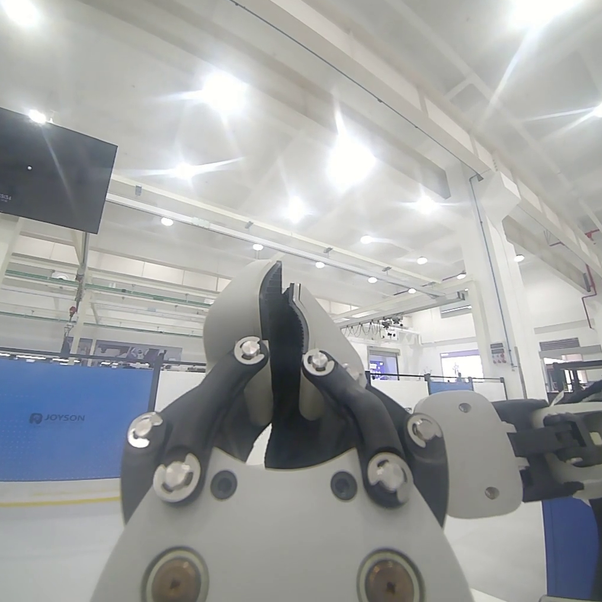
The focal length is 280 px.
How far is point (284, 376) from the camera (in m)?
0.109
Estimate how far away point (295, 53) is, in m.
3.749
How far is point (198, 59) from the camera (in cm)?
370.1
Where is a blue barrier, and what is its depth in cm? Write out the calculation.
Location: (28, 420)
Edge pixels: (45, 480), (55, 363)
Span in the image = √((55 − 45)² + (480 − 363)²) = 117 px
Actual span ≈ 94.9 cm
Distance = focal length × actual span ÷ span in the image = 280 × 94.9 ÷ 117 = 227.1 cm
